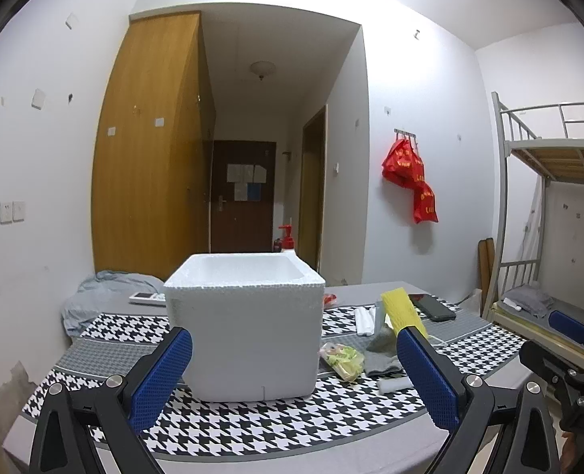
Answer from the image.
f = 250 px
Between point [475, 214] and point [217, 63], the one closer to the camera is point [475, 214].
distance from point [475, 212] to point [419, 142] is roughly 0.9 meters
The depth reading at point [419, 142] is 1.6 meters.
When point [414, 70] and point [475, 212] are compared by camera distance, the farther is point [475, 212].
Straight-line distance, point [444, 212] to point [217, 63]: 2.7 meters.
